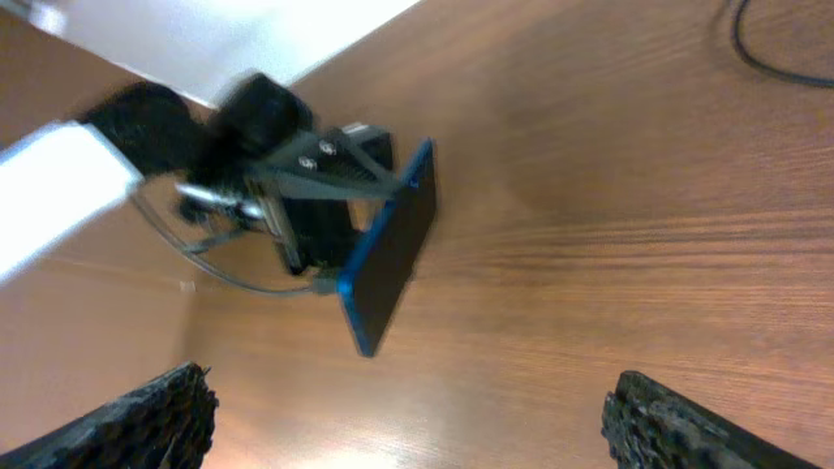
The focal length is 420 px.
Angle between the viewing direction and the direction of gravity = 47 deg
